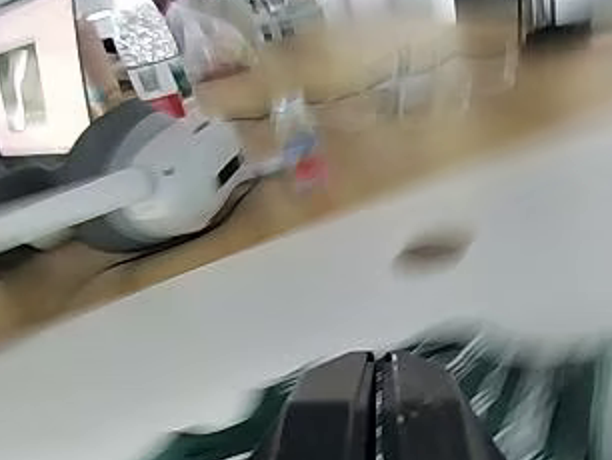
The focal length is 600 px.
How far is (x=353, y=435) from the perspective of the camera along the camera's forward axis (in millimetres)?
67

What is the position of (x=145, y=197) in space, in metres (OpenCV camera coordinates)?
(-0.133, -0.024, 0.551)

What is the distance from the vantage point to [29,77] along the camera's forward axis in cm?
96.9

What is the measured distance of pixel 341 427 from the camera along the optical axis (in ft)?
0.22

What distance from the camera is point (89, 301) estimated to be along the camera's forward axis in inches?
22.57

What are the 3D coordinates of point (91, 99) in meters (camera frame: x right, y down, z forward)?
(-0.261, -0.155, 0.848)

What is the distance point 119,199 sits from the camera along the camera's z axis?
1.813 ft

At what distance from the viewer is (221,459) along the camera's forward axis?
279 mm

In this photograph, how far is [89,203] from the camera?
56.3cm

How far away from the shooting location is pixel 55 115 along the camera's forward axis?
3.037 feet

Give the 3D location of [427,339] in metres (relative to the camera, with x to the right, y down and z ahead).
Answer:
(0.060, 0.054, 0.293)

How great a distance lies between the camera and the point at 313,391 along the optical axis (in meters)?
0.08
